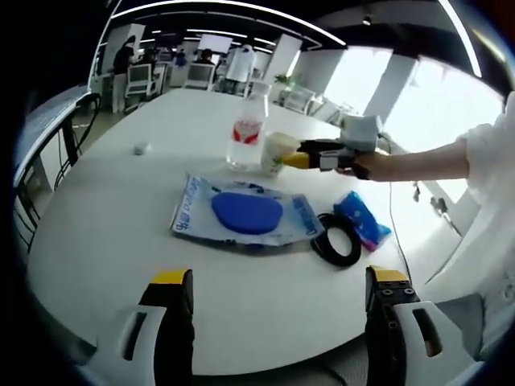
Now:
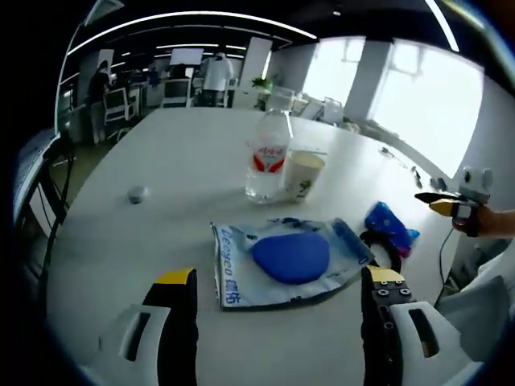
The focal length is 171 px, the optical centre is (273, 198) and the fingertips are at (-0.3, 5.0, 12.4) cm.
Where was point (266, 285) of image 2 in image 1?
[212, 224]
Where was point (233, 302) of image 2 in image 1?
[181, 229]
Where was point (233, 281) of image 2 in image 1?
[187, 215]
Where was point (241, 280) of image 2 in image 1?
[194, 216]
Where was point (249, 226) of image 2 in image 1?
[218, 182]
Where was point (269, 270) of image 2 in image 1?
[220, 216]
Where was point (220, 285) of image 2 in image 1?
[175, 214]
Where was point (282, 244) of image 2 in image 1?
[239, 200]
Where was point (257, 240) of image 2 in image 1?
[220, 193]
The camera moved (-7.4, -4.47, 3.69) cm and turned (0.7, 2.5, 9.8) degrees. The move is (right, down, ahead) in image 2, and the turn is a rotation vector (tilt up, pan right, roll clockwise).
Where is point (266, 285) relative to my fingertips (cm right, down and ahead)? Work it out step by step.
Match in image 1: (212, 224)
Lens distortion: small
With the camera's turn undone = (212, 224) rotated by (-0.7, -2.5, -9.8) degrees = (209, 237)
Disparity in x = 209 − 266 = -57 px
Pixels from centre = 209 − 273 = -64 px
Depth = (focal length × move right − pixels from centre × move ahead) ÷ disparity = (171 × (-7.4) − (-64) × 3.69) ÷ (-57) = (-1265.4 − (-236.16)) ÷ (-57) = -1029.24 ÷ (-57) = 18.1 cm
Right of the camera ≈ -0.8 cm
Down from the camera ≈ 10.1 cm
Offset = (right, down, depth) − fingertips = (-0.8, 10.1, 18.1) − (-0.3, 5.0, 12.4) = (-0.5, 5.1, 5.7) cm
Would closing now pinch that exact spot? no
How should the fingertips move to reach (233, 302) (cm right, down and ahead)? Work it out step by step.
Match in image 1: (181, 229)
Lens distortion: too large to triangulate
Depth ≈ 14.7 cm
Right of the camera ≈ -4.1 cm
Down from the camera ≈ 10.7 cm
Offset = (right, down, depth) − fingertips = (-4.1, 10.7, 14.7) − (-0.3, 5.0, 12.4) = (-3.8, 5.7, 2.3) cm
Would closing now pinch that exact spot? no
